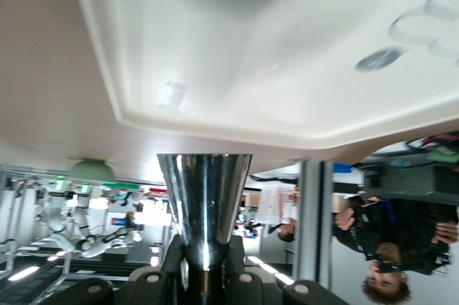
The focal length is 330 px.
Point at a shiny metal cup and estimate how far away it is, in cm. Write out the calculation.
Position in the image: (204, 183)
Endpoints: (204, 155), (204, 270)
Apparent size = 270 - 155 = 115 px
True size ≈ 4.6 cm
Depth = focal length · true size / apparent size = 330 · 4.6 / 115 = 13.2 cm
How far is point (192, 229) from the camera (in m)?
0.131
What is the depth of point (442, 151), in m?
0.370
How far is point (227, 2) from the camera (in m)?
0.135
